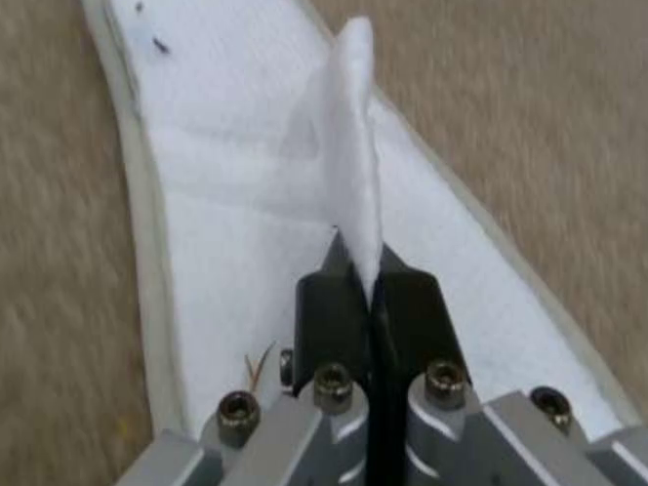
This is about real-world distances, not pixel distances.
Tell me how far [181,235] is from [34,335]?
0.046 meters

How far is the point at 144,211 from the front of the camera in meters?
0.148

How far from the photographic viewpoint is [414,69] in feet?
0.860

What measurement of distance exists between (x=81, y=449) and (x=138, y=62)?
113 mm

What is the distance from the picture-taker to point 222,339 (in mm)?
134

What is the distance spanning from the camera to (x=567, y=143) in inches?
10.83

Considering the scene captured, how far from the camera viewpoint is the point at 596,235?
232mm

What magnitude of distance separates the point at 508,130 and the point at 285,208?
0.509 ft

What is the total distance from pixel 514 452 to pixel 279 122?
12.9 centimetres

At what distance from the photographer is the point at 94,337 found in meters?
0.124

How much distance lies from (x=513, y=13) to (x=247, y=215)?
0.296 meters

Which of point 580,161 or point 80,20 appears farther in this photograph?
point 580,161

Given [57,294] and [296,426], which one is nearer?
[296,426]

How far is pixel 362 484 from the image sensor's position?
3.61 inches

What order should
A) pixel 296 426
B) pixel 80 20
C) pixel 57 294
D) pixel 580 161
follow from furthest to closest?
1. pixel 580 161
2. pixel 80 20
3. pixel 57 294
4. pixel 296 426

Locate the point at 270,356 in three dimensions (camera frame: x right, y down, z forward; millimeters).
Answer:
(-16, 25, 135)

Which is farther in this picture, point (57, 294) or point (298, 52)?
point (298, 52)

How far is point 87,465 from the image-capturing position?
0.107 meters

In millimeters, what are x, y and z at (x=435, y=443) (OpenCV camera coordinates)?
(21, 28, 88)

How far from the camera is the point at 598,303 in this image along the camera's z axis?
20.2cm

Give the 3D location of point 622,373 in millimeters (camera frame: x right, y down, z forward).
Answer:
(117, 38, 184)

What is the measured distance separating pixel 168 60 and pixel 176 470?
14.1 cm

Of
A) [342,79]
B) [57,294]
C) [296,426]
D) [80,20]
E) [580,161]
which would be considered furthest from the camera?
[580,161]
